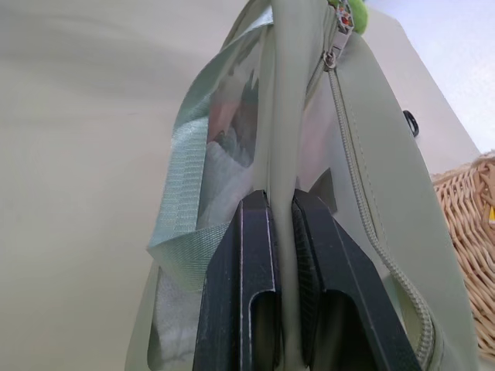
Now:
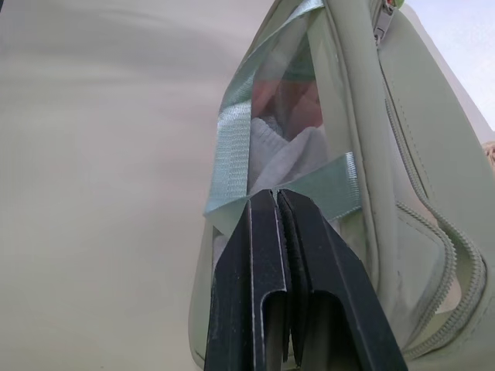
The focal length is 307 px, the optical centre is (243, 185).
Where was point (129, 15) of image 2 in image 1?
[99, 26]
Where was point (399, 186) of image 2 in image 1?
hidden
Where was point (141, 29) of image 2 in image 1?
[111, 41]
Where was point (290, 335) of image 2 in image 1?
on the gripper
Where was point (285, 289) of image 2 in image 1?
on the gripper
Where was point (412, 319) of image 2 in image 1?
out of view
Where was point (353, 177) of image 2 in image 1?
hidden
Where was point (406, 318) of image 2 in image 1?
out of view
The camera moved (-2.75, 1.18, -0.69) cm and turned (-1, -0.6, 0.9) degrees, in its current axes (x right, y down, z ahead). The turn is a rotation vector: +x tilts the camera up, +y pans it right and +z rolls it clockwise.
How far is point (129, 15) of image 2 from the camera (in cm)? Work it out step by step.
Match in image 1: (99, 26)
Lens distortion: small
With the camera's turn undone = (99, 26) rotated by (1, 0.6, -0.9) degrees = (99, 22)
Shift in x = 99 - 129 = -30 px
Pixels from centre = 99 - 243 = -144 px
Depth = (focal length × move right - pixels from centre × move ahead) / shift = (307 × (-2.75) - (-144) × (-0.69)) / (-30) = (-844.25 - 99.36) / (-30) = -943.61 / (-30) = 31.5 cm
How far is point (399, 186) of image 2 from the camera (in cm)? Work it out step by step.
Match in image 1: hidden, so can't triangulate
Estimated depth ≈ 10.6 cm
